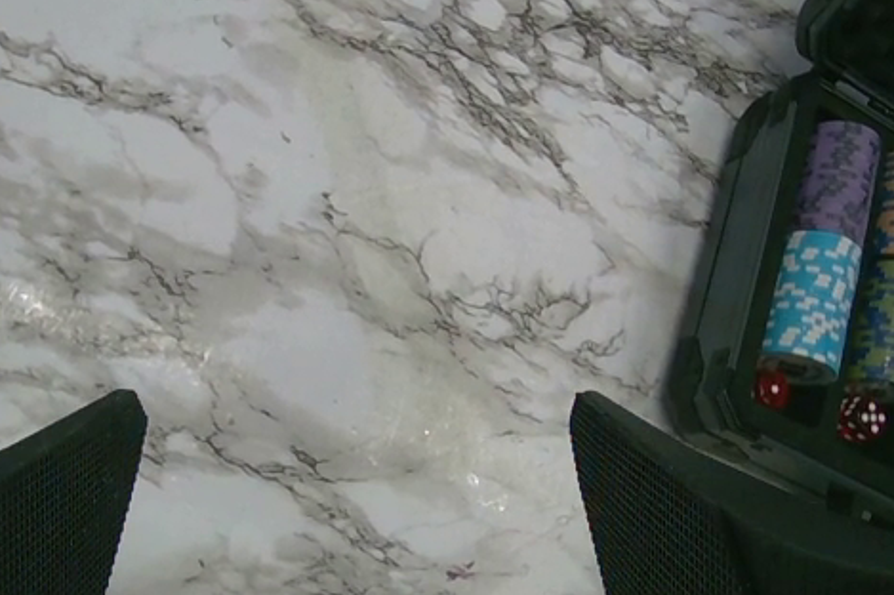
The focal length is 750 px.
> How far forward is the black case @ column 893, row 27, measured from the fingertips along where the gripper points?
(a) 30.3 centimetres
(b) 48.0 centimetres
a
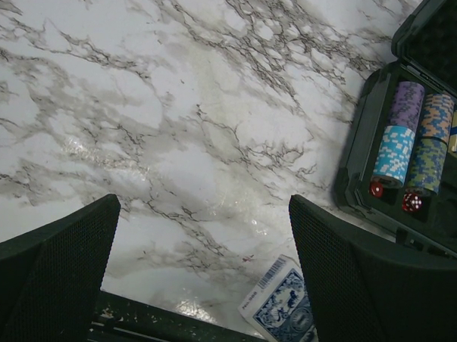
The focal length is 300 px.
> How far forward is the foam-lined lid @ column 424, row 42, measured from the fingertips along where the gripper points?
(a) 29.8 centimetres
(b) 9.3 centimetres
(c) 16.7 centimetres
a
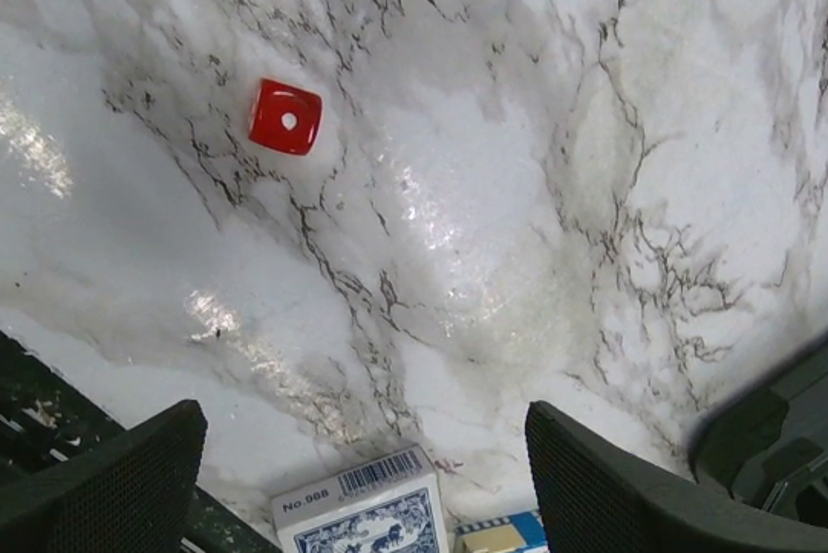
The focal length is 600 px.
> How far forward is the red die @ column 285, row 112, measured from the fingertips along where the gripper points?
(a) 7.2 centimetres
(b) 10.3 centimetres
a
